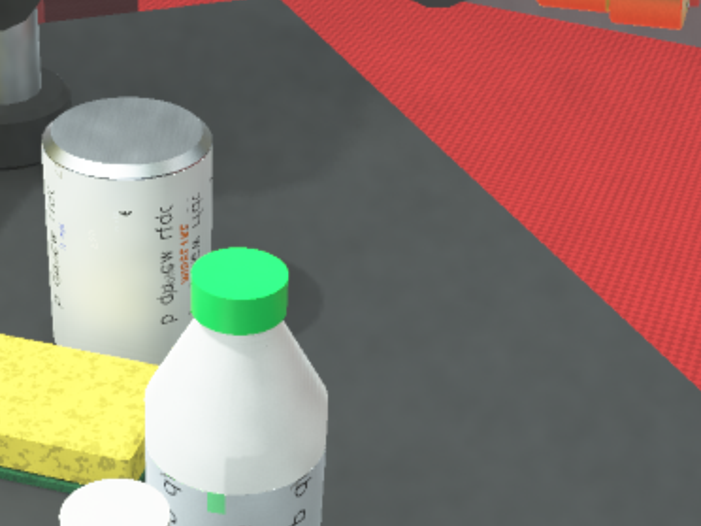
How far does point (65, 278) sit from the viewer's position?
63.7cm

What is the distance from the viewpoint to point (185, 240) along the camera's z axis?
0.63 m

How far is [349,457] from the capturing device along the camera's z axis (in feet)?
2.04

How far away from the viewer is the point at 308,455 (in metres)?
0.46

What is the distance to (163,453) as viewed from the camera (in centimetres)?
45.7

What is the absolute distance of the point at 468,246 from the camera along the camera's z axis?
778mm

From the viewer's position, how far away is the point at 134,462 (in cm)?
57.7

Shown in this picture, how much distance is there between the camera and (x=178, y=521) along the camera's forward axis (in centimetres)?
46.5

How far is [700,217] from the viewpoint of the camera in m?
2.64
